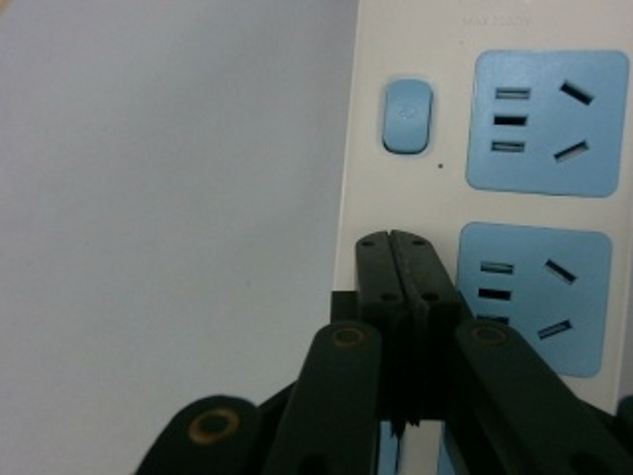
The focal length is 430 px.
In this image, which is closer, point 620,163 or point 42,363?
point 620,163

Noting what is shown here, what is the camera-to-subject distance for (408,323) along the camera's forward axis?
0.242ft

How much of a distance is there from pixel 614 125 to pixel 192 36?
14.1 centimetres

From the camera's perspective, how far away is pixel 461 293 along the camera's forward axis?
0.332 feet

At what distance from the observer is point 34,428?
0.583 feet

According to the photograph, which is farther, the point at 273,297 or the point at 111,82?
the point at 111,82

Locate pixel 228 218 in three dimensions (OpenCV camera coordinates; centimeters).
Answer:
(-3.0, -0.7, 15.5)

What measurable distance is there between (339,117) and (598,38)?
0.077m

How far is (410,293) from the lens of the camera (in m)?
0.076

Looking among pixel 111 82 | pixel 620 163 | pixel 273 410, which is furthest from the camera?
pixel 111 82

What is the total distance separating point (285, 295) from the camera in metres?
0.148

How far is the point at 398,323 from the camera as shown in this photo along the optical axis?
74mm

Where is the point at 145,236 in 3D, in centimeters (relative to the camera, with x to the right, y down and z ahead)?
(-6.3, 0.0, 16.5)

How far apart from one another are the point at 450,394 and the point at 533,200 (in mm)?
52

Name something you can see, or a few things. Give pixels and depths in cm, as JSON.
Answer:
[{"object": "blue switch", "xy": [406, 115], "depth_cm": 10.6}]

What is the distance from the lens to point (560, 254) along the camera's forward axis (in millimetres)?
96

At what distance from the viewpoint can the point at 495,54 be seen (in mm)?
101

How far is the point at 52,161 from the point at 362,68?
134 mm
